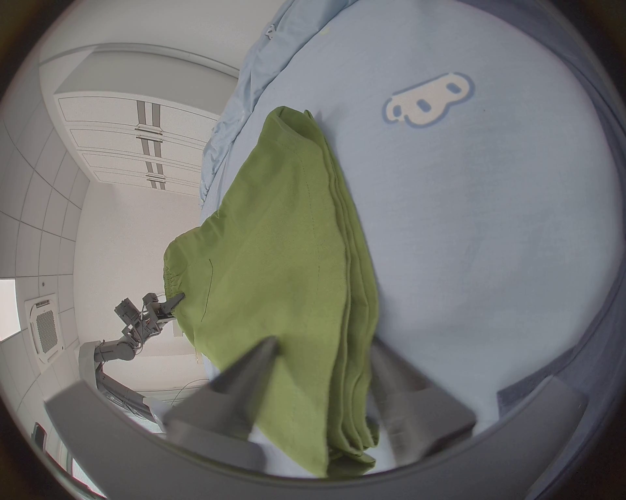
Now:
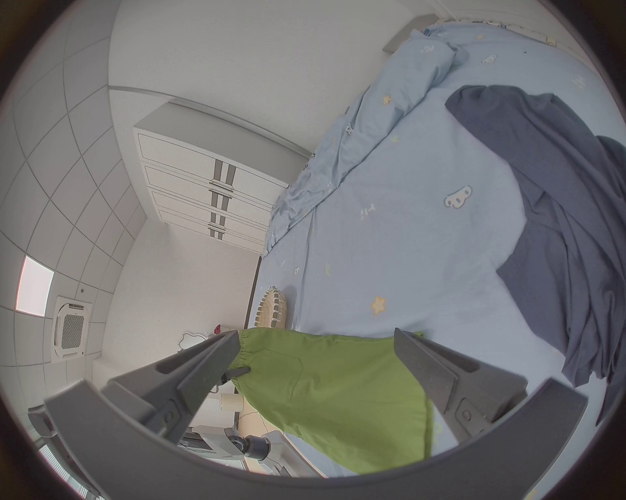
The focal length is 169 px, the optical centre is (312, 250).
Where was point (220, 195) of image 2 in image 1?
[150, 141]
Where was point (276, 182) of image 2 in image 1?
[208, 116]
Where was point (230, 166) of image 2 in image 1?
[153, 105]
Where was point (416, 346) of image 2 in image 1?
on the gripper
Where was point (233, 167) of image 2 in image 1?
[157, 105]
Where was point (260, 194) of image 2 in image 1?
[193, 132]
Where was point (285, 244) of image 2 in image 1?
[211, 193]
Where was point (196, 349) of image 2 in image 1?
on the gripper
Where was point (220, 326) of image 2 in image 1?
hidden
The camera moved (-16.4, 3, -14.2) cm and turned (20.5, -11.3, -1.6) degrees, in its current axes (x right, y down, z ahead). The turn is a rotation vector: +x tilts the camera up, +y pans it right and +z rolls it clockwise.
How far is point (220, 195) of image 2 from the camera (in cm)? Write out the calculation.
Match in image 1: (150, 141)
Lens distortion: too large to triangulate
Depth: about 153.9 cm
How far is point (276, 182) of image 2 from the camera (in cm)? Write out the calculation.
Match in image 1: (208, 116)
Lens distortion: too large to triangulate
Depth: about 136.6 cm
